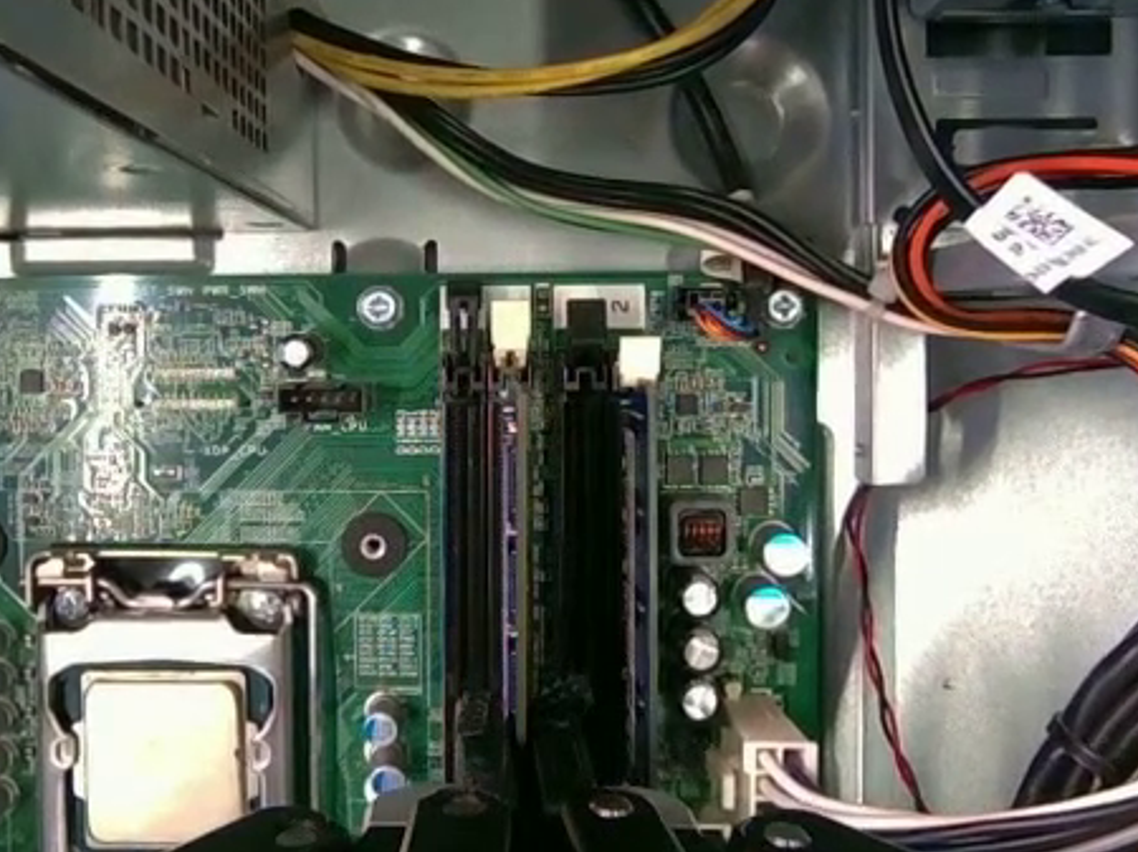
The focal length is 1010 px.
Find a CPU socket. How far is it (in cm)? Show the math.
Pixel: (180, 661)
Edges: (40, 725), (318, 711)
Size in pixels = √((318 - 40)² + (725 - 711)²) = 278 px
Actual size ≈ 5.0 cm
Depth = focal length × actual size / size in pixels = 1010 × 5.0 / 278 = 18.2 cm
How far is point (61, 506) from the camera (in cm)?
18.4
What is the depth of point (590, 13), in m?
0.19
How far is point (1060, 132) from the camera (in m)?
0.18
